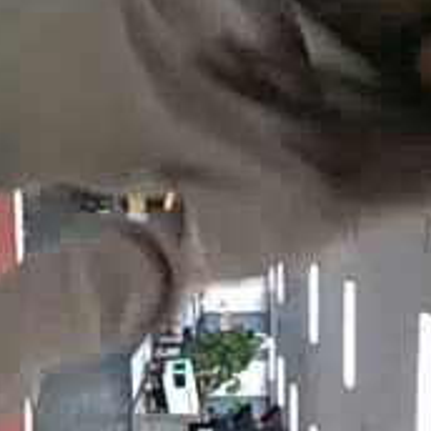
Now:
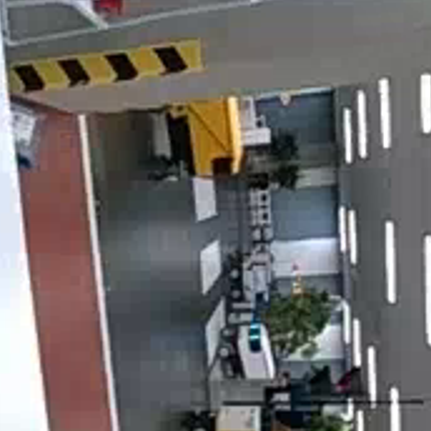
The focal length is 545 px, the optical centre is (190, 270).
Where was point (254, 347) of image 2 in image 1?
[179, 382]
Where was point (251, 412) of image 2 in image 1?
out of view
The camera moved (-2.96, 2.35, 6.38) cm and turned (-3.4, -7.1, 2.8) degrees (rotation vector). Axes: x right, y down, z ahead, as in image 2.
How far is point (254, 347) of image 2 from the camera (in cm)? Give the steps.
Match in image 1: (179, 382)
Lens distortion: small
Corrected for the turn = (179, 382) rotated by (3.4, 7.1, -2.8) degrees = (251, 348)
Shift in x = 251 − 254 = -3 px, too small to triangulate
Depth by eye ≈ 742.8 cm
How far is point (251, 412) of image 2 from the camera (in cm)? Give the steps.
Match in image 1: out of view, so can't triangulate
Depth by eye ≈ 541.9 cm
